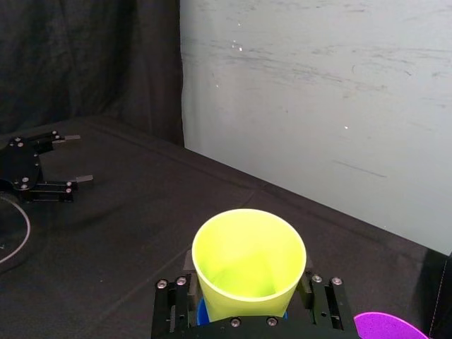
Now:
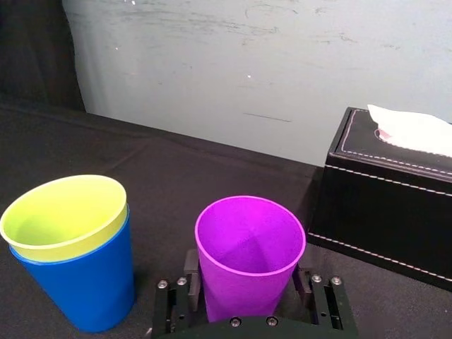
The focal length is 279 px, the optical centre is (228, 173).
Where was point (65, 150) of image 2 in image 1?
[181, 192]
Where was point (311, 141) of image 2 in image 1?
[406, 200]
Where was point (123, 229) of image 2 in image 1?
hidden
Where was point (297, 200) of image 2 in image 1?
[410, 288]
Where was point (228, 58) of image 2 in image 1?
[327, 108]
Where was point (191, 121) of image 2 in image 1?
[277, 160]
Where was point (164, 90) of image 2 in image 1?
[256, 128]
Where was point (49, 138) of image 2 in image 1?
[166, 177]
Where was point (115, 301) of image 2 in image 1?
out of view
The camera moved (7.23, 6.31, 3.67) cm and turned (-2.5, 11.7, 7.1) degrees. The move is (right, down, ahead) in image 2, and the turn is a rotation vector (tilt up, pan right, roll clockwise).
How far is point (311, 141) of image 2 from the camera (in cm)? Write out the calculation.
Same point in image 1: (406, 200)
Lens distortion: small
Without the rotation = (406, 200) rotated by (2.5, -11.7, -7.1) degrees = (335, 169)
Disparity in y = 169 - 141 = 28 px
Pixels from centre = 169 - 173 = -4 px
Depth = (focal length * move down - pixels from centre * move ahead) / disparity = (279 * 6.31 - (-4) * 3.67) / 28 = (1760.49 - (-14.68)) / 28 = 1775.17 / 28 = 63.4 cm
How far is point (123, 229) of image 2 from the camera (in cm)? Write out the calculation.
Same point in image 1: hidden, so can't triangulate
Depth ≈ 16.1 cm
